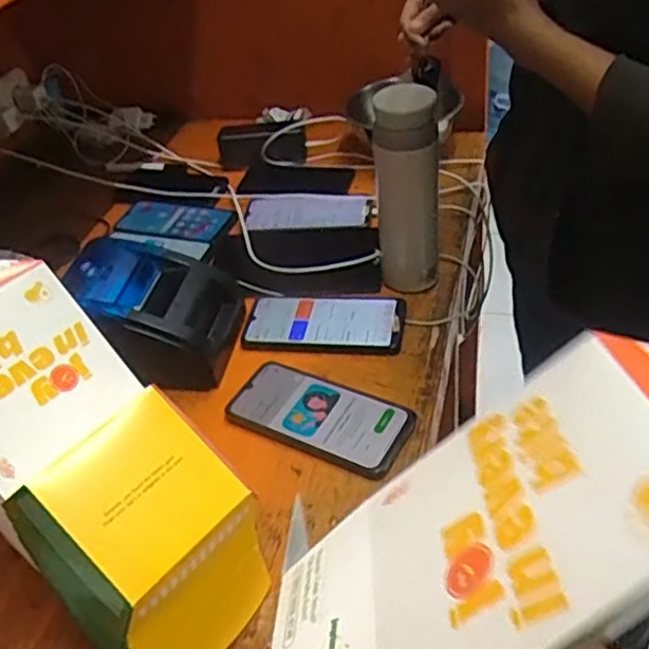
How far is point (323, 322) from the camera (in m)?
0.74
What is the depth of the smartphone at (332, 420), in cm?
64.1
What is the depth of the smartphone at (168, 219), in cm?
94.7
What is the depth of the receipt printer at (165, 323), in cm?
70.8
